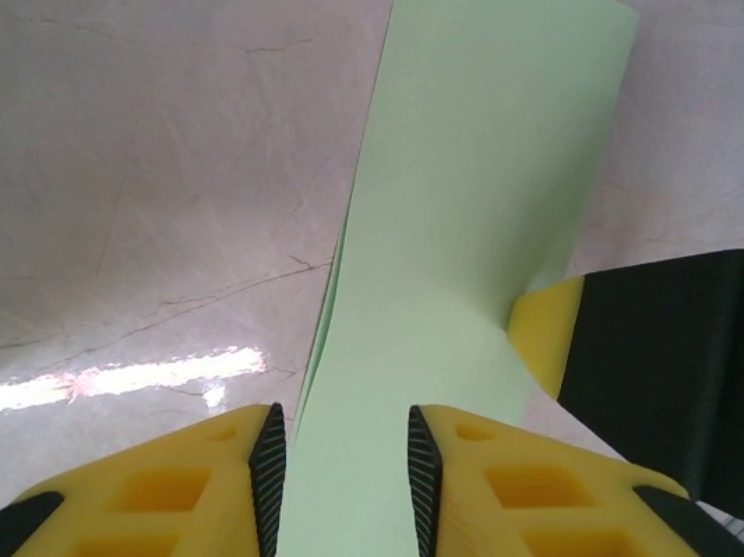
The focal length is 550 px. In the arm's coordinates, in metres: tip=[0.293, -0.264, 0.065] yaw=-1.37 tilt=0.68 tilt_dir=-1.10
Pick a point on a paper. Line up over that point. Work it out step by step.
Paper: at (503, 63)
Spot straight below the gripper: (221, 331)
Offset right in the picture ≈ 0.094 m
Offset up in the picture ≈ 0.060 m
Picture right, in the arm's axes = (cos(yaw), sin(yaw)) = (cos(-1.37), sin(-1.37)) = (0.199, -0.980)
Picture up, in the arm's axes = (-sin(yaw), cos(yaw)) = (0.980, 0.199)
Move = offset right · picture right + offset up · picture up = 0.094 · (0.199, -0.980) + 0.060 · (0.980, 0.199) = (0.078, -0.080) m
Goal = tip + move = (0.293, -0.264) + (0.078, -0.080) = (0.371, -0.344) m
Length of the move = √(0.078² + (-0.080)²) = 0.112 m
Lined up before the move (within 0.02 m)? 0.112 ≥ 0.02, so no
